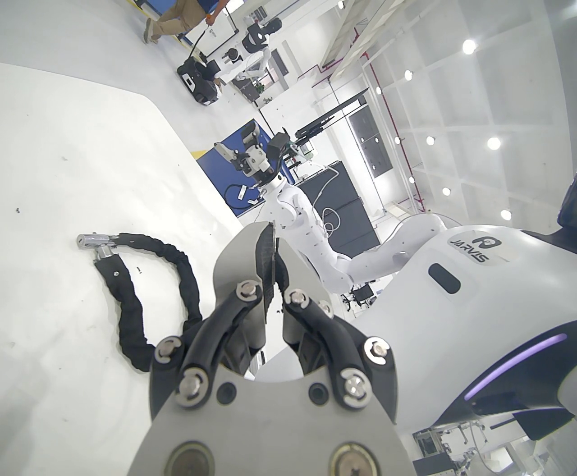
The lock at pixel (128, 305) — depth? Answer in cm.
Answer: About 28 centimeters.
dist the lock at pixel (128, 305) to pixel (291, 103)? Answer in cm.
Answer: About 690 centimeters.
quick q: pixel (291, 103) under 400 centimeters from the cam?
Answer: No.
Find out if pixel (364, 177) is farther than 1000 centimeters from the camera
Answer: No.
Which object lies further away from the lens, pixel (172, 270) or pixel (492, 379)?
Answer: Pixel (172, 270).
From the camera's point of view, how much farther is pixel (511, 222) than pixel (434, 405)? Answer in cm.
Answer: About 406 centimeters.
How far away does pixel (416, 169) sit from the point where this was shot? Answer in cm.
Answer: About 635 centimeters.
